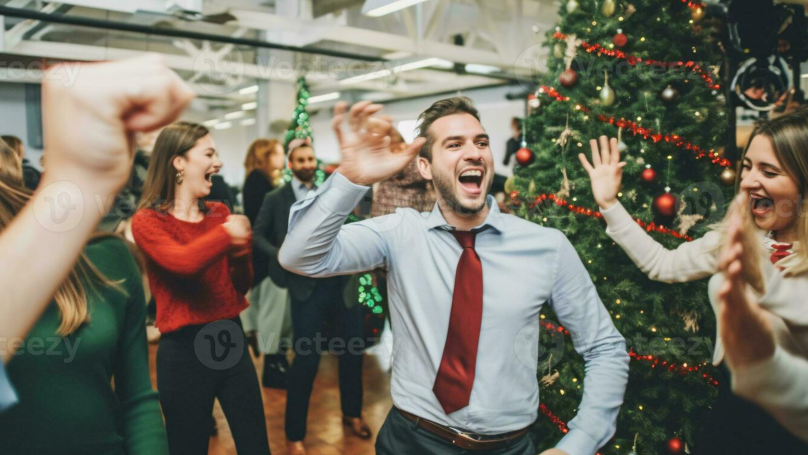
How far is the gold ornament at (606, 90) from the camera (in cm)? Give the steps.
Opposite edges: (604, 73), (614, 101)
Actual size ~ 13.4 cm
Apparent size = sqrt((614 - 604)**2 + (101 - 73)**2) = 30 px
Focal length ~ 550 px
Depth = focal length * actual size / apparent size = 550 * 13.4 / 30 = 245.7 cm
